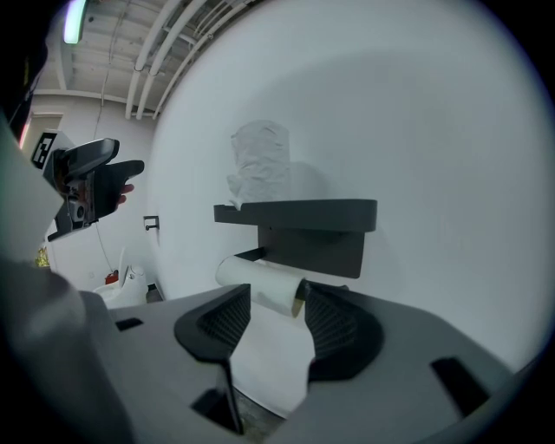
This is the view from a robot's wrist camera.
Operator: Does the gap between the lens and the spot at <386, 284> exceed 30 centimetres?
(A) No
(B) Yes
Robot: (A) No
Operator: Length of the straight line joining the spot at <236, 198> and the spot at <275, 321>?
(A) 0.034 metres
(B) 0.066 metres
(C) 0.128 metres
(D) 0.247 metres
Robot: (D) 0.247 metres
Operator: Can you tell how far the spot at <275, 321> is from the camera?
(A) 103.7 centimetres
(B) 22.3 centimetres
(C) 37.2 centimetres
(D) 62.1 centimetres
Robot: (B) 22.3 centimetres
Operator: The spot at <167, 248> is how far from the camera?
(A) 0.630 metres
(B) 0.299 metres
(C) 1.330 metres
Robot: (A) 0.630 metres
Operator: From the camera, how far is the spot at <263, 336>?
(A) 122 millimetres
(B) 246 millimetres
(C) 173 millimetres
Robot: (B) 246 millimetres
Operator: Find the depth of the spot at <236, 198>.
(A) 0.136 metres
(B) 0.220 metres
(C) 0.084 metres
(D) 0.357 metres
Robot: (A) 0.136 metres
